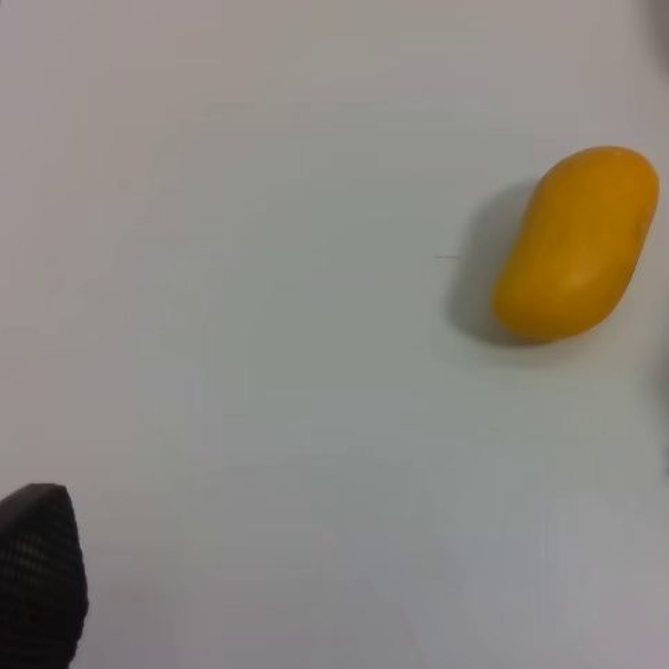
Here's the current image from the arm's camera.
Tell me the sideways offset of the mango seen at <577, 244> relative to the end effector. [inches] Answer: That's 2.5 inches right.
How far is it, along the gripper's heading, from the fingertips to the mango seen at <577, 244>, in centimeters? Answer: About 20.3 centimeters.
